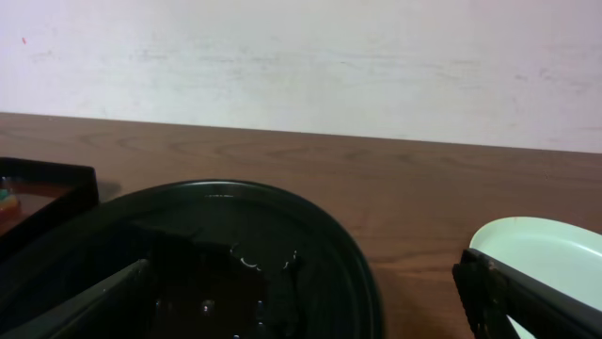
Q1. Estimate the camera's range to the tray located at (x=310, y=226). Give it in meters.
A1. 0.361

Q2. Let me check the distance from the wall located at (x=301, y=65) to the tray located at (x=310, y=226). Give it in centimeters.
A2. 33.0

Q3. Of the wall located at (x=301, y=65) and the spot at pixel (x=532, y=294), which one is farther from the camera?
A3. wall located at (x=301, y=65)

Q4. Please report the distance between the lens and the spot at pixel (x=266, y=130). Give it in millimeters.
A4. 635

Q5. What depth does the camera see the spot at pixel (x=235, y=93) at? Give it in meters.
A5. 0.610

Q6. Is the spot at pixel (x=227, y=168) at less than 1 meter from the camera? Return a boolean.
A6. True

